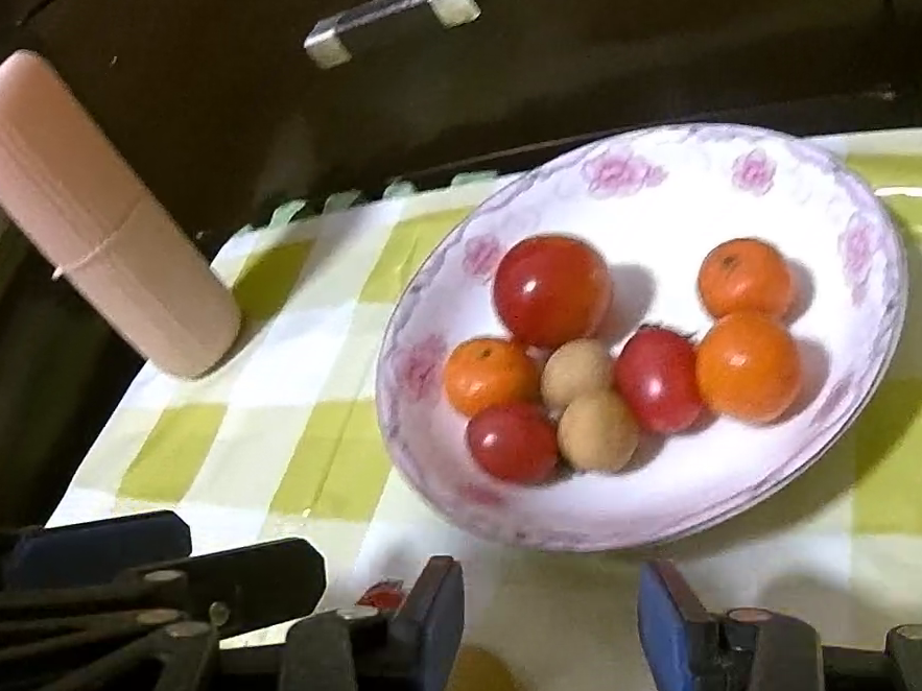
Hmm, which would you say is smaller in real life, the red tomato at column 548, row 282 or the plate at column 653, row 197?
The red tomato

Looking at this image, is the brown fruit at column 594, row 428 too wide for a gripper whose fingers open to 0.01 m? Write 1 for yes and 0 for no.
1

With the plate at column 653, row 197 as the reference, is the brown fruit at column 594, row 428 down or up on screen?
Down

Please say which way the plate at column 653, row 197 must be moved horizontally for it to be centred in this photo.
Left

When the red tomato at column 548, row 282 is moved to the brown fruit at column 594, row 428, is the motion up or down in the image?
Down

